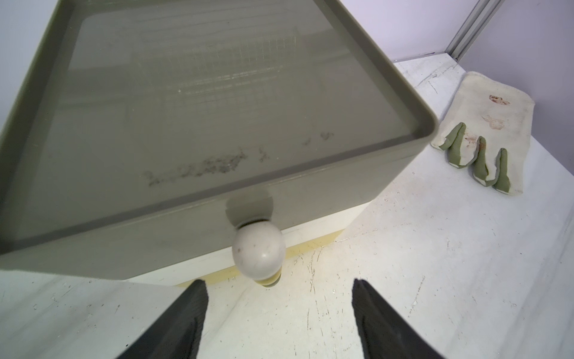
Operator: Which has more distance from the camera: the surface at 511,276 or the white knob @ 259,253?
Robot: the surface at 511,276
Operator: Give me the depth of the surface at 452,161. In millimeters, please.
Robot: 341 millimeters
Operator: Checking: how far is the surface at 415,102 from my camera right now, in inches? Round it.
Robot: 4 inches
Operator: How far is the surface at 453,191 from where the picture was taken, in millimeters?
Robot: 323 millimeters
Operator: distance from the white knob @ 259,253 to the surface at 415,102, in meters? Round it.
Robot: 0.11 meters
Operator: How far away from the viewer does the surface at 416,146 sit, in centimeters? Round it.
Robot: 10 centimeters
